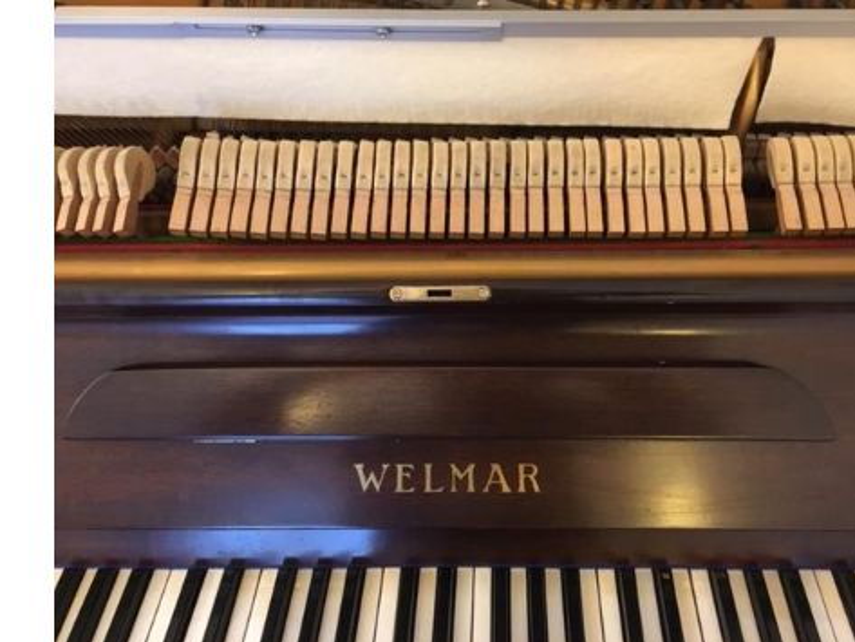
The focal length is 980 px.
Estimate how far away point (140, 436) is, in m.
0.727
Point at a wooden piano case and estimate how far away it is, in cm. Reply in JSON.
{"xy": [490, 405], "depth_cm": 72.4}
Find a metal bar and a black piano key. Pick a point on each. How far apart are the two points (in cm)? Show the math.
Metal bar: pixel (474, 22), depth ~ 70.9 cm
Black piano key: pixel (65, 595), depth ~ 72.3 cm
Gap in the image plane ~ 51.4 cm
Depth gap = 72.3 - 70.9 = 1.4 cm
Total distance = sqrt(gap in the image plane**2 + depth gap**2) = sqrt(51.4**2 + 1.4**2) = 51.4 cm
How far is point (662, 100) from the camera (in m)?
0.774
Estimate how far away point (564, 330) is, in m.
0.729
